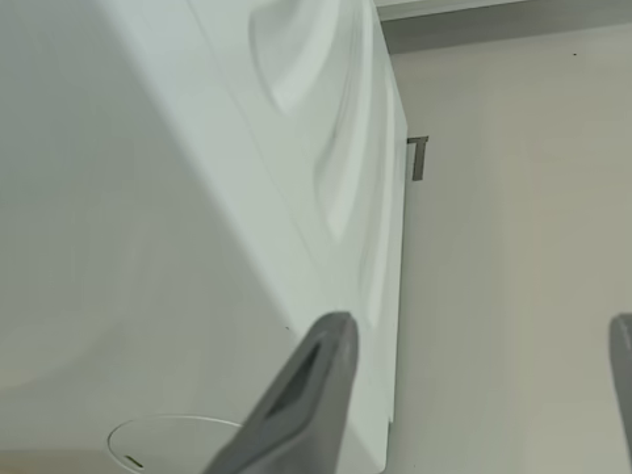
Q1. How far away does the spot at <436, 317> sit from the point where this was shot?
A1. I'd say 0.583 metres.

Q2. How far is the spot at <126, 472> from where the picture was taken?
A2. About 0.467 metres.

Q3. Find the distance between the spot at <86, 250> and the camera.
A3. I'd say 0.314 metres.

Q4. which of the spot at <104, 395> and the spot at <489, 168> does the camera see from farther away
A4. Looks like the spot at <489, 168>.

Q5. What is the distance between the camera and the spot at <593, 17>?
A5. It's roughly 0.885 metres from the lens.

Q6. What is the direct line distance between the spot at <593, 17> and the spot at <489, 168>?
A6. 0.343 metres

